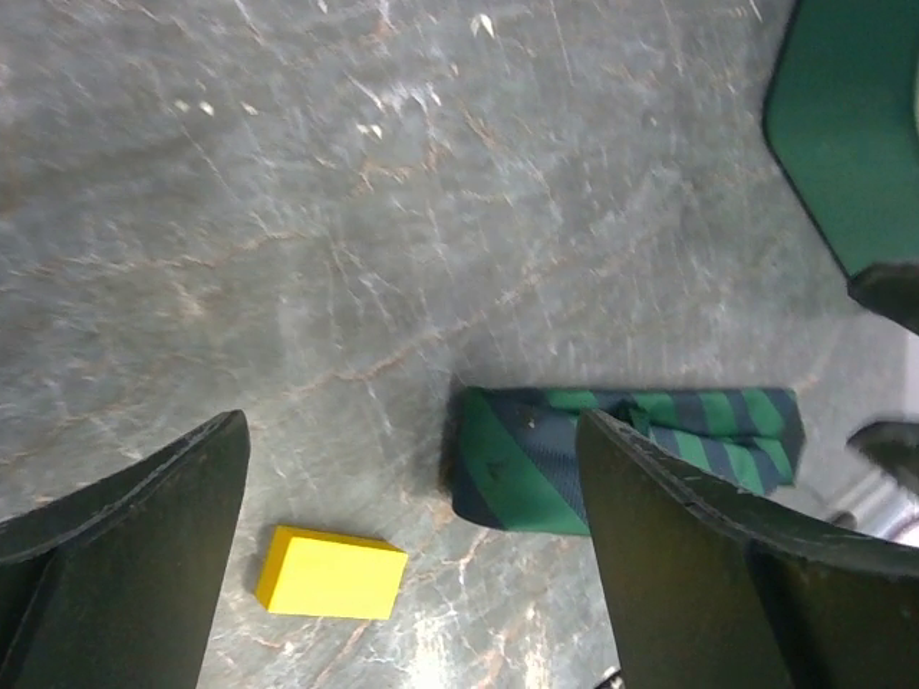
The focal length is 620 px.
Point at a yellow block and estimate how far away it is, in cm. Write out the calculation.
Location: (330, 574)
Edges: (325, 616), (337, 535)
Size in pixels = sqrt((337 - 325)^2 + (616 - 535)^2) = 82 px
Real size ≈ 2.8 cm
Distance from the camera = focal length * real size / size in pixels = 620 * 2.8 / 82 = 21.2 cm
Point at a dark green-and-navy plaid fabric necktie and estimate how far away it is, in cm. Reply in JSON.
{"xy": [728, 429], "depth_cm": 39.3}
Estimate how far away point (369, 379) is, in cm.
22.8
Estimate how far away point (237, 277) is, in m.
0.194
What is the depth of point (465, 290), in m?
0.253
